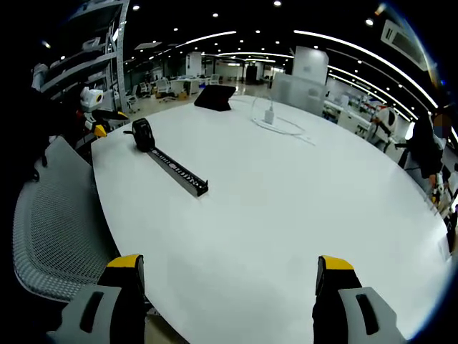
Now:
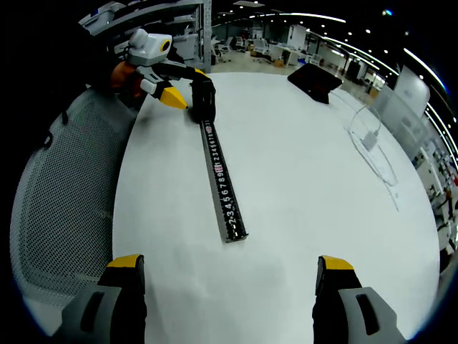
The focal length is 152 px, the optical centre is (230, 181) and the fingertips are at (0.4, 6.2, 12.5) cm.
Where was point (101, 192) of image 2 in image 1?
[84, 211]
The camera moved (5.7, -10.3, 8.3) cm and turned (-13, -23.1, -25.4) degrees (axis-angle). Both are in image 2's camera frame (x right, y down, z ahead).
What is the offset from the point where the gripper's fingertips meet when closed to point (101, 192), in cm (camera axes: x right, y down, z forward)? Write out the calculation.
Match in image 1: (84, 211)
Lens distortion: too large to triangulate
Depth by eye ≈ 19.1 cm
Right of the camera ≈ -22.3 cm
Down from the camera ≈ 1.9 cm
Offset = (right, down, depth) - fingertips = (-22.3, 1.9, 19.1) - (0.4, 6.2, 12.5) = (-22.7, -4.3, 6.6) cm
Would the fingertips close on that exact spot? no
